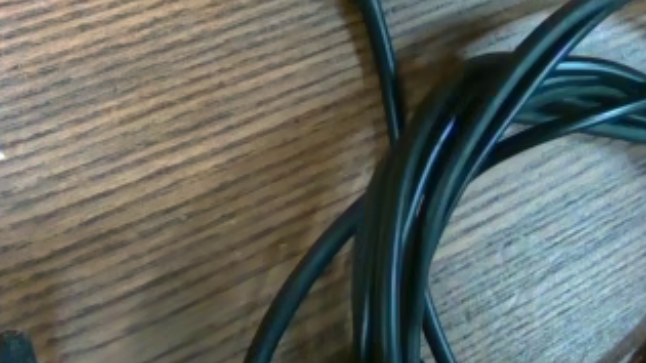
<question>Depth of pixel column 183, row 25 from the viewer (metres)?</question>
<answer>about 0.109 m</answer>
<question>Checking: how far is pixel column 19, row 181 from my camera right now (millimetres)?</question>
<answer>about 105 mm</answer>
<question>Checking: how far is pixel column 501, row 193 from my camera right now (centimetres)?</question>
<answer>about 13.4 cm</answer>
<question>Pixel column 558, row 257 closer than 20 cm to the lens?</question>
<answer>yes</answer>
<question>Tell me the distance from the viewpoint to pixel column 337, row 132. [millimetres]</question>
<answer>about 121 mm</answer>
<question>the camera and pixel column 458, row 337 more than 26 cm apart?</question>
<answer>no</answer>
